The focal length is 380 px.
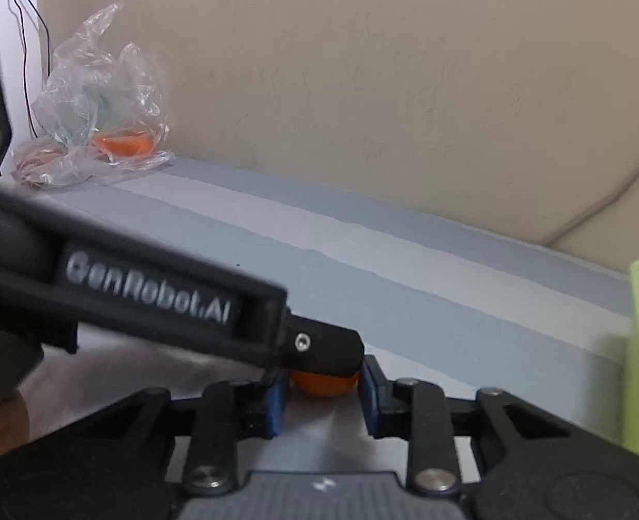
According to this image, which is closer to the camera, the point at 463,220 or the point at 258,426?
the point at 258,426

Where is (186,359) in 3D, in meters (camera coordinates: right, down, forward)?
(-0.068, 0.050, 0.184)

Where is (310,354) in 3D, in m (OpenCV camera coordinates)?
(-0.003, 0.030, 0.119)

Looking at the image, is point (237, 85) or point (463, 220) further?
point (237, 85)

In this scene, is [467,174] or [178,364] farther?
[467,174]

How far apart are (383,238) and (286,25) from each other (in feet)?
0.777

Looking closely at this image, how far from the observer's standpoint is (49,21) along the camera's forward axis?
511 millimetres

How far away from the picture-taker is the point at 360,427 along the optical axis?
6.00 inches

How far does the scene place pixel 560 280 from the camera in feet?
0.844

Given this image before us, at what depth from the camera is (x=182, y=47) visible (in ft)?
1.338

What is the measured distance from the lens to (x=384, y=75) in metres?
0.317

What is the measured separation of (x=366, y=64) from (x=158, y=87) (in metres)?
0.279

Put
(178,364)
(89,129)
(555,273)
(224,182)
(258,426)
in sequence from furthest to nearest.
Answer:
(89,129) > (224,182) > (555,273) > (178,364) > (258,426)

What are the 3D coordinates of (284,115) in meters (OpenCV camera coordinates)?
(-0.038, -0.154, 0.390)

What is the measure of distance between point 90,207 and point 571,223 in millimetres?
465

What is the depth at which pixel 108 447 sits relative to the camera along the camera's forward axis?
0.057m

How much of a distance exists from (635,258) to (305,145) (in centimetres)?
35.0

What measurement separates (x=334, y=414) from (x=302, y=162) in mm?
304

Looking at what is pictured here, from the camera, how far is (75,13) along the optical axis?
467 mm

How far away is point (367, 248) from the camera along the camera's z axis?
28.5 centimetres

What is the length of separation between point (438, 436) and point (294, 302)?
0.163m

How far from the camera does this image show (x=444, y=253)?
0.930 feet

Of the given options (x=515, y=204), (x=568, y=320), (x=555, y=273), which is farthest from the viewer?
(x=515, y=204)
